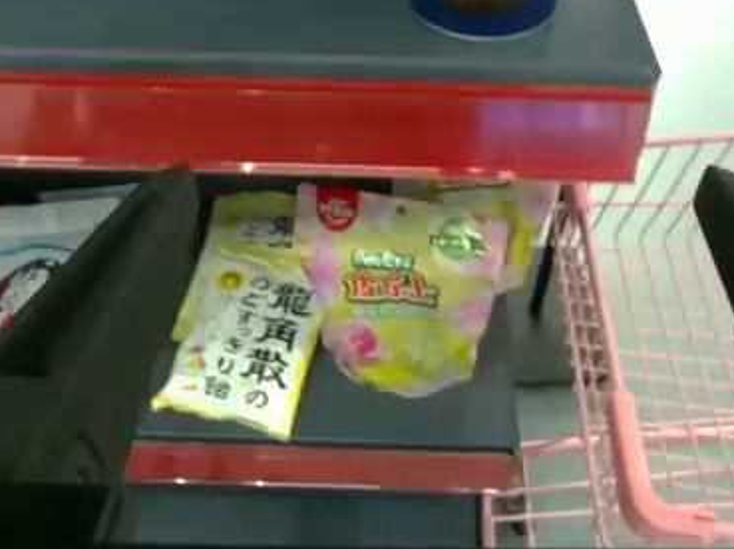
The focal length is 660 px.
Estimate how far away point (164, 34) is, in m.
0.271
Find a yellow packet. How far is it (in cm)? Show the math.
Position in the image: (402, 257)
Edge pixels: (309, 278), (488, 314)
Span in pixels = √((488 − 309)² + (314 − 278)²) = 183 px
Real span ≈ 14.9 cm
Depth = focal length × real span / span in pixels = 660 × 14.9 / 183 = 53.7 cm
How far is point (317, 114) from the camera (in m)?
0.261
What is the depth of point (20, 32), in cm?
27.3
